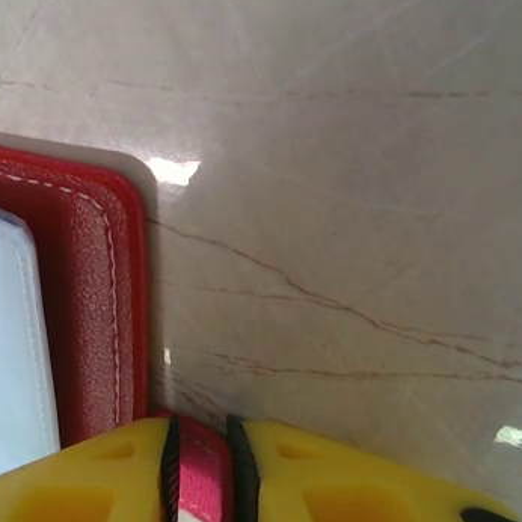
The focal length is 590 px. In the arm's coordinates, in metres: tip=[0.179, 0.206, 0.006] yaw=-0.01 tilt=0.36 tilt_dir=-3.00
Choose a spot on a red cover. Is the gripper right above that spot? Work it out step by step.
Red cover: at (80, 211)
Where the gripper would land: (205, 449)
Offset right in the image ≈ -0.014 m
Offset up in the image ≈ 0.041 m
Image right, in the arm's axes = (cos(yaw), sin(yaw)) = (cos(-0.01), sin(-0.01)) = (1.000, -0.010)
Image up, in the arm's axes = (-sin(yaw), cos(yaw)) = (0.010, 1.000)
Move = offset right × image right + offset up × image up = -0.014 × (1.000, -0.010) + 0.041 × (0.010, 1.000) = (-0.014, 0.041) m
Goal = tip + move = (0.179, 0.206) + (-0.014, 0.041) = (0.165, 0.247) m
Distance to move = √((-0.014)² + 0.041²) = 0.043 m
Lined up (within 0.02 m)? 0.043 ≥ 0.02, so no
